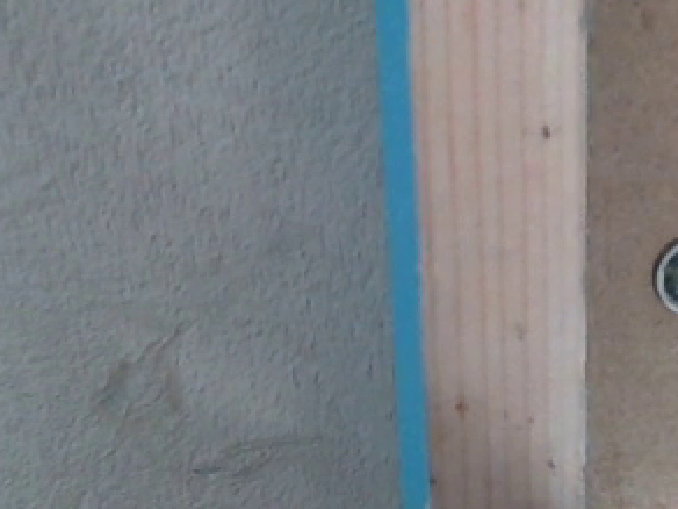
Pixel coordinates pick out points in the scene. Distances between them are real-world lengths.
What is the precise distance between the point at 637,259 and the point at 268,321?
3.7cm

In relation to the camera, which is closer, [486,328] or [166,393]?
[486,328]

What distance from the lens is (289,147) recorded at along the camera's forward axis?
8.9 centimetres

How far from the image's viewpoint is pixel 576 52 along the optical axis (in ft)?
0.222

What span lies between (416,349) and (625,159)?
2.9cm

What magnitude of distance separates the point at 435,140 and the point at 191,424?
1.67 inches

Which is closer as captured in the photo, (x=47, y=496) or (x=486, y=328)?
(x=486, y=328)

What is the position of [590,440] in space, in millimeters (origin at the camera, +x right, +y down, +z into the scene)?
(26, 20, 92)

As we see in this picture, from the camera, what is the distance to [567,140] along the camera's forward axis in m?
0.069

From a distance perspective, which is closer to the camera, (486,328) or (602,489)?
(486,328)

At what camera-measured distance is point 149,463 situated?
0.095m

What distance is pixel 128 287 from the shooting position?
0.091 metres

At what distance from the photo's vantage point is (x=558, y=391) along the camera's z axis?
7.3 centimetres

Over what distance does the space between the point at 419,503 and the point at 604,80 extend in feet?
0.142

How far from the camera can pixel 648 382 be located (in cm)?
9.0

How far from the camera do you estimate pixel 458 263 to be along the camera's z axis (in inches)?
2.82

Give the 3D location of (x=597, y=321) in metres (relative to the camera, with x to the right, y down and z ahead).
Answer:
(0.026, 0.007, 0.089)

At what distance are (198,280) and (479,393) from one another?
3.2 cm

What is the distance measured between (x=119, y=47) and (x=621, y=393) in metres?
0.059

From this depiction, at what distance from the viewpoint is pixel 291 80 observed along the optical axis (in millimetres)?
88

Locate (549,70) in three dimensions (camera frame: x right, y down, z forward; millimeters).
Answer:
(16, -14, 68)
